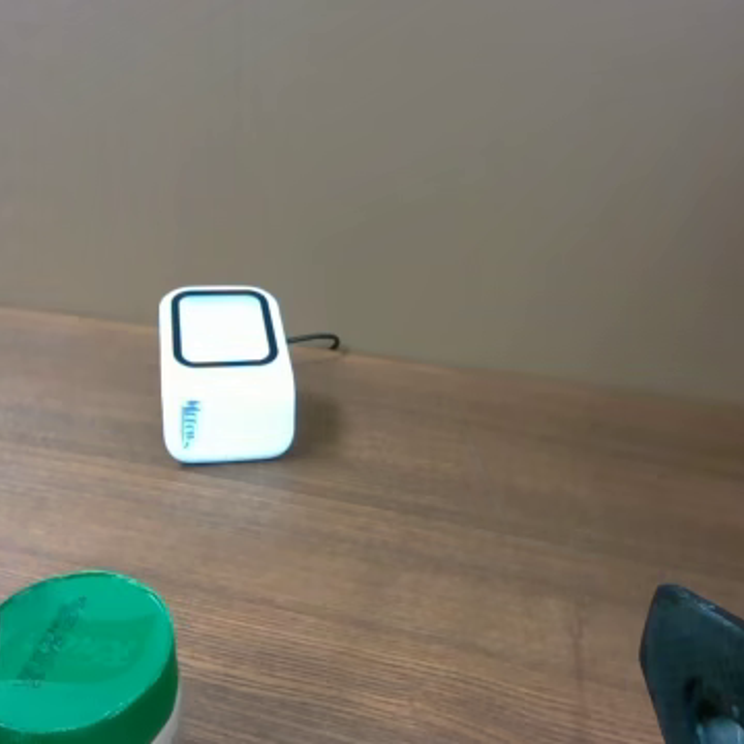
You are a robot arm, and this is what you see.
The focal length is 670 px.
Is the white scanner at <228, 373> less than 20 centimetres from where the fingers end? No.
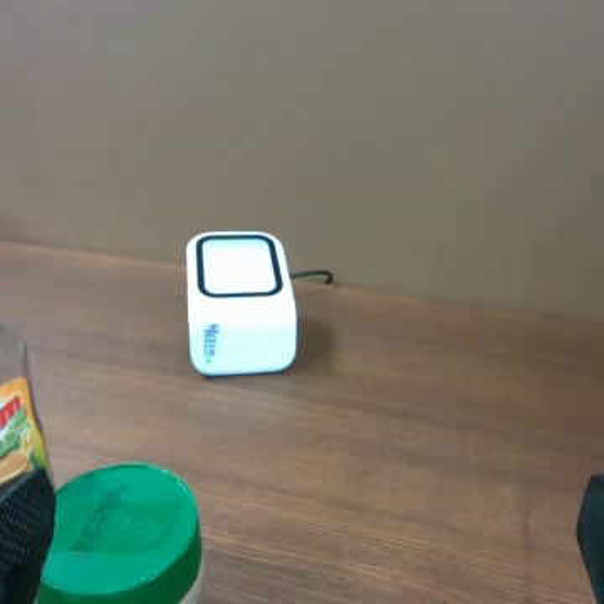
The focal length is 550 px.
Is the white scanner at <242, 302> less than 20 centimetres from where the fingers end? No.
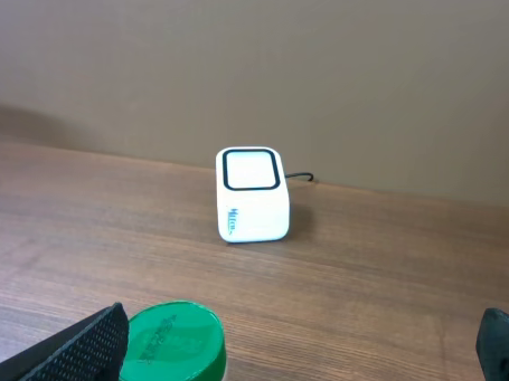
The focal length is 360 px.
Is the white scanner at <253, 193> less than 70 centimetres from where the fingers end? Yes.
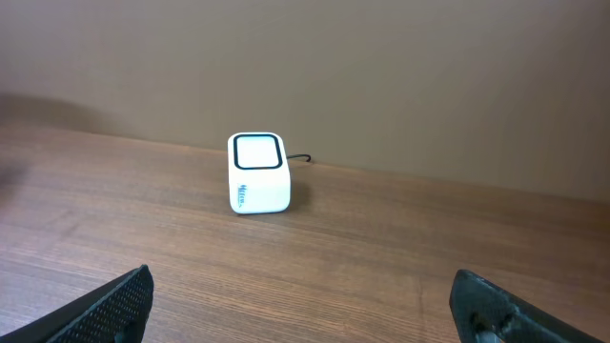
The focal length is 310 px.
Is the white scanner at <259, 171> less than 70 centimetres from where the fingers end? Yes.
